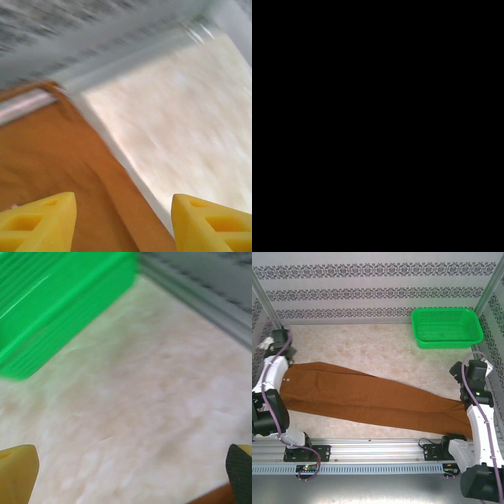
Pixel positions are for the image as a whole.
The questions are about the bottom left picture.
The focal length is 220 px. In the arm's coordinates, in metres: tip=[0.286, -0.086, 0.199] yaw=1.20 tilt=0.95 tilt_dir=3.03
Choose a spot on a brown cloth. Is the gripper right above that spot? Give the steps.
Brown cloth: pixel (216, 495)
Where the gripper would land: (188, 469)
Offset right in the image ~ 0.028 m
Offset up in the image ~ -0.027 m
Image right, in the arm's axes = (cos(yaw), sin(yaw)) = (cos(1.20), sin(1.20)) = (0.362, 0.932)
Image up, in the arm's axes = (-sin(yaw), cos(yaw)) = (-0.932, 0.362)
Move = offset right * image right + offset up * image up = 0.028 * (0.362, 0.932) + (-0.027) * (-0.932, 0.362) = (0.035, 0.016) m
Target = tip + move = (0.286, -0.086) + (0.035, 0.016) = (0.321, -0.070) m
Length of the move = sqrt(0.035**2 + 0.016**2) = 0.038 m
Lined up (within 0.02 m)? 0.038 >= 0.02, so no
